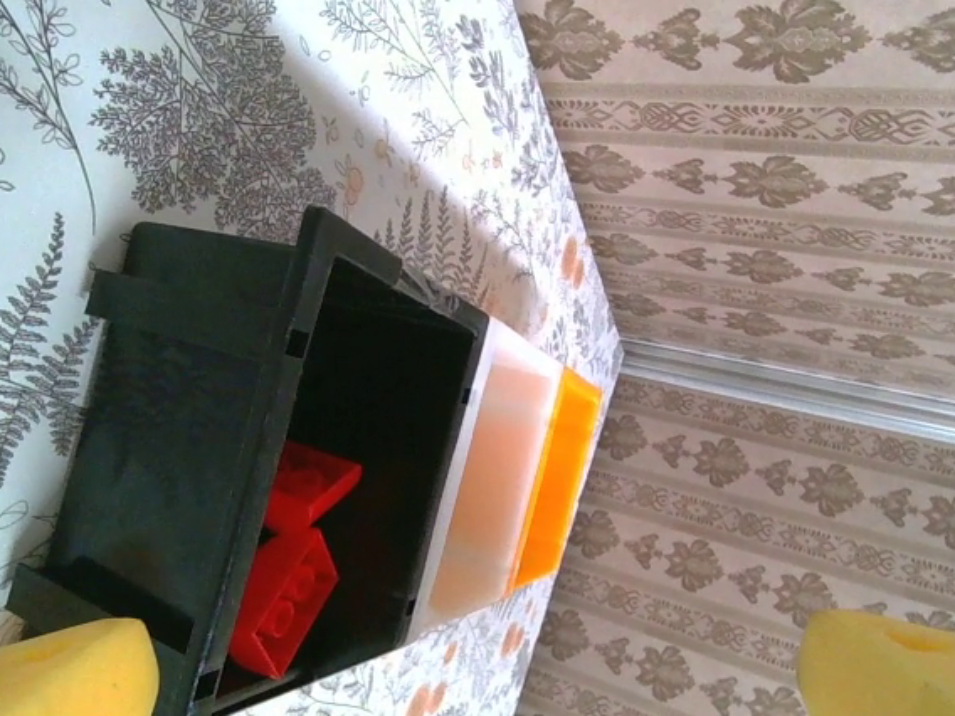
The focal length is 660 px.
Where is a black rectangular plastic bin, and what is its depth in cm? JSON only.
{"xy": [244, 345], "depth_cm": 16.6}
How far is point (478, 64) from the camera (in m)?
0.369
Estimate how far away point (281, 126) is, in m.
0.249
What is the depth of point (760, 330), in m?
0.755
